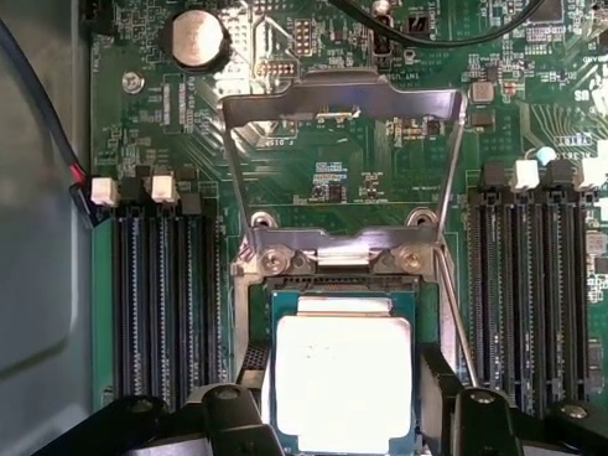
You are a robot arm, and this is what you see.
The surface at (16, 274) lies at a distance from the green board at (343, 177) of about 11 cm.
Along the camera's viewing axis, the green board at (343, 177) is 17 cm out.
The camera sees the surface at (46, 102) at a depth of 15 cm.
